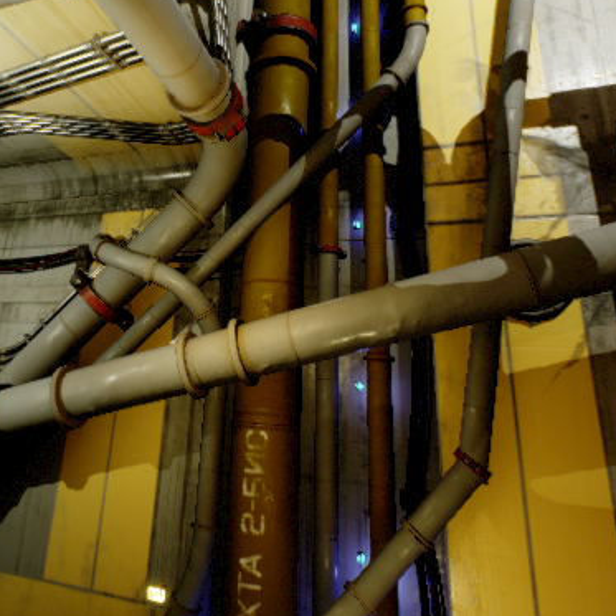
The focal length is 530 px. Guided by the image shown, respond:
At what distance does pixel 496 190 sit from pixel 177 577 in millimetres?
5114

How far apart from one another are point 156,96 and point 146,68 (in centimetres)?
50

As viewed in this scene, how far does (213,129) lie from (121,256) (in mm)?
1839

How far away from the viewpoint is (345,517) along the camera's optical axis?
6.05m

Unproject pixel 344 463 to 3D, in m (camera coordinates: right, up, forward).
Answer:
(0.33, -1.61, 6.16)

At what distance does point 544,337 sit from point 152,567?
463cm

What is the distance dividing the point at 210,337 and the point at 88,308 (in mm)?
1864

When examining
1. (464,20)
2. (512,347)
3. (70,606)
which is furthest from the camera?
(464,20)

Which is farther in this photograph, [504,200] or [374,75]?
[374,75]

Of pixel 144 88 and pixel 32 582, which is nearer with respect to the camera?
pixel 144 88

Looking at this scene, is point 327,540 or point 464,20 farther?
point 464,20

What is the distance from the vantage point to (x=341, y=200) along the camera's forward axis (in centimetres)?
679

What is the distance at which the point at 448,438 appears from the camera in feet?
18.3

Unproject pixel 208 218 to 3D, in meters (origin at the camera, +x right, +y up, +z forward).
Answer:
(-1.19, 1.08, 6.10)

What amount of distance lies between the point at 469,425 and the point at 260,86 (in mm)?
4653

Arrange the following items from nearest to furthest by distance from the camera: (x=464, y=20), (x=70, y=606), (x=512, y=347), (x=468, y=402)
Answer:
(x=468, y=402)
(x=512, y=347)
(x=70, y=606)
(x=464, y=20)

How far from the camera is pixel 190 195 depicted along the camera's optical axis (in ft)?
19.3

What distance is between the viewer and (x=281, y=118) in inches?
254

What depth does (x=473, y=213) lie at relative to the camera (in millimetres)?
5947

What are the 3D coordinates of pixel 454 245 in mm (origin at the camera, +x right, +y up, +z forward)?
(1520, 717, 5922)

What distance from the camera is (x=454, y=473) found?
16.9 feet

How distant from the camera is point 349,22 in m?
7.33

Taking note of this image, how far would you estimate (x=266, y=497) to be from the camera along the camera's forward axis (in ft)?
18.3
